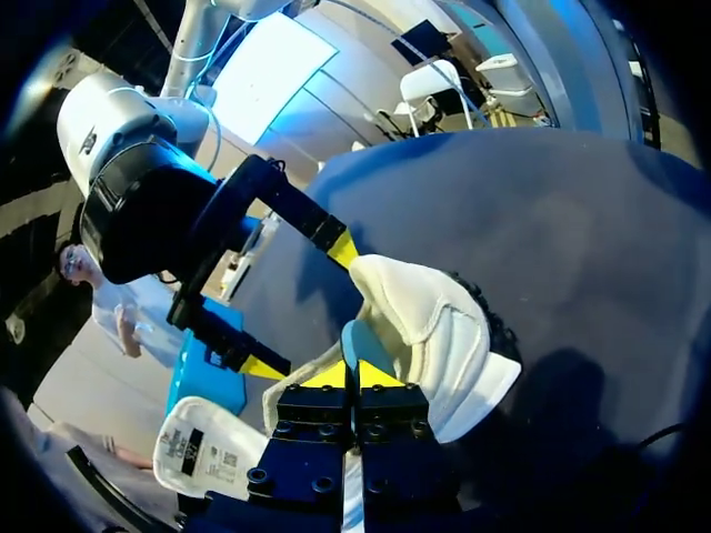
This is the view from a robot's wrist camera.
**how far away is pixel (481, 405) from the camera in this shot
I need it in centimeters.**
Roughly 11.4 cm.

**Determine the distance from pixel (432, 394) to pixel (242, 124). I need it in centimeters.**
Roughly 211.9 cm.

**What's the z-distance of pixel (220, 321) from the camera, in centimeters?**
Roughly 14.8 cm.

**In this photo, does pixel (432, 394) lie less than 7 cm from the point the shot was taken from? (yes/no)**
No.

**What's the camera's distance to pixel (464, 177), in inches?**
Roughly 10.3 in.

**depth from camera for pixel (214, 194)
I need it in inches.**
Roughly 4.6 in.

